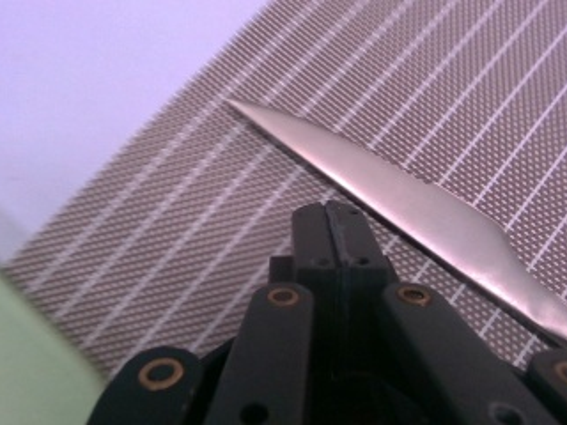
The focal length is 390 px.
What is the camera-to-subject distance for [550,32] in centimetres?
13.6

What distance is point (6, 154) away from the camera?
0.127 metres

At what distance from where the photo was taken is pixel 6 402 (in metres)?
0.111

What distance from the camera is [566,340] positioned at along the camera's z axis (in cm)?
11.1

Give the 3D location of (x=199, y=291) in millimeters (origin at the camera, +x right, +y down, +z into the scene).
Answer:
(-26, 24, 119)

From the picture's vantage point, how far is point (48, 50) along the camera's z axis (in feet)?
0.442

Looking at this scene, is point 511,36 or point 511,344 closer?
point 511,344

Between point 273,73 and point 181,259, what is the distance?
0.070 metres

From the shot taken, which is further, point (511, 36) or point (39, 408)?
point (511, 36)

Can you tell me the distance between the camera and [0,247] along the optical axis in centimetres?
12.0

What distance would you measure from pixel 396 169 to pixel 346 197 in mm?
18

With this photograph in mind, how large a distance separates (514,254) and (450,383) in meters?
0.083

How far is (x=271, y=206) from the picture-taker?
123 millimetres

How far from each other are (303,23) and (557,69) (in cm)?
9.0

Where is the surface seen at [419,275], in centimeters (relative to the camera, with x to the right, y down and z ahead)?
(4.2, 1.9, 11.8)

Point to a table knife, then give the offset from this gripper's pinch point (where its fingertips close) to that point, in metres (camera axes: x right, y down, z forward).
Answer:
(410, 199), offset (0.030, -0.011, 0.009)

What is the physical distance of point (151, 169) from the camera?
0.412 ft
